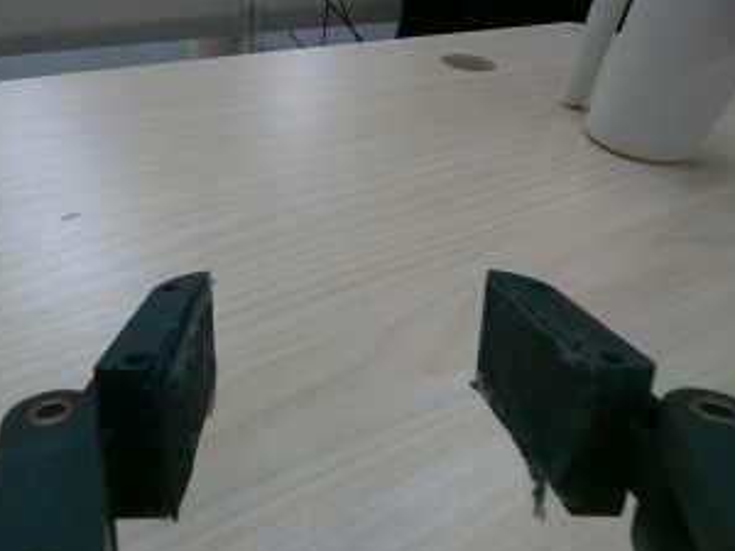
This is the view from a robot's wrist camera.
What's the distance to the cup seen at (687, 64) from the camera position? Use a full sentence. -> The cup seen at (687, 64) sits 31.6 centimeters from the camera.
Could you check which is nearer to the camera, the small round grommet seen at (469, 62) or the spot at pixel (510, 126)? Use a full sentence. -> Between the spot at pixel (510, 126) and the small round grommet seen at (469, 62), the nearer to the camera turns out to be the spot at pixel (510, 126).
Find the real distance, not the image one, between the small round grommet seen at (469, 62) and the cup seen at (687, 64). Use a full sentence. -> Measured in 3D, the distance from the small round grommet seen at (469, 62) to the cup seen at (687, 64) is 21.4 centimeters.
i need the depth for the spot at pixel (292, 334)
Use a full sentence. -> In camera coordinates, the spot at pixel (292, 334) has a depth of 20.0 centimeters.
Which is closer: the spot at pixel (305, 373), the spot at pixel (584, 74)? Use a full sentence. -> From the camera's viewpoint, the closer of the spot at pixel (305, 373) and the spot at pixel (584, 74) is the spot at pixel (305, 373).
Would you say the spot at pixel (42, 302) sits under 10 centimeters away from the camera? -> no
